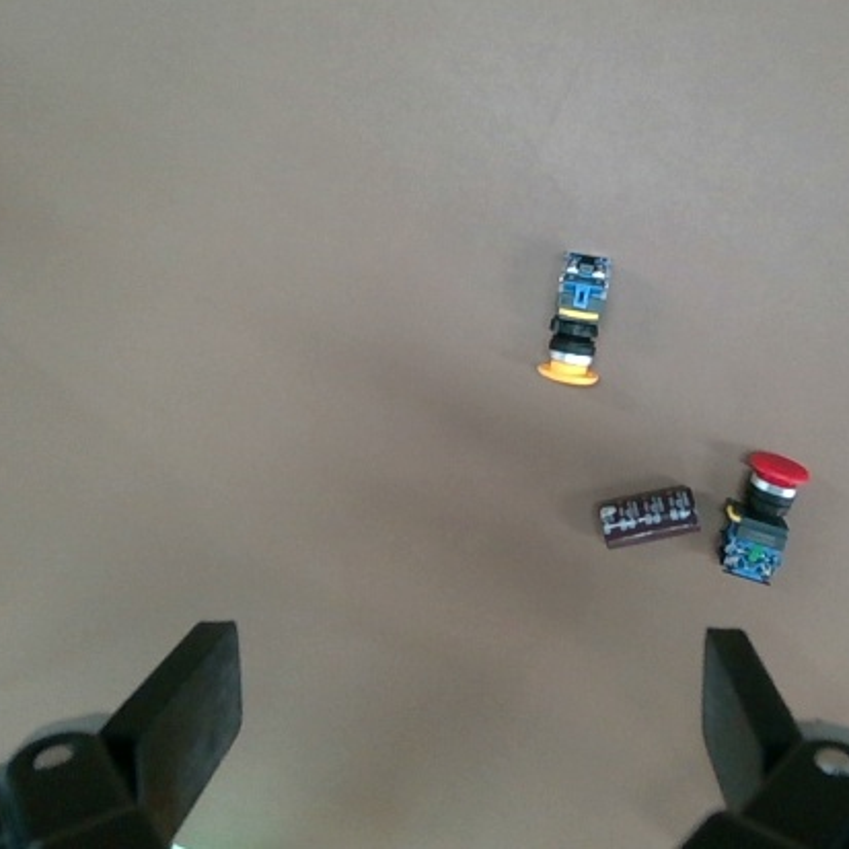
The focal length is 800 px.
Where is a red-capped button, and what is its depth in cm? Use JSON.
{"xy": [769, 467], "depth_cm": 50.0}
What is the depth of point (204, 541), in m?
0.55
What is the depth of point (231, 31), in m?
0.51
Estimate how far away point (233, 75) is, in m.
0.51
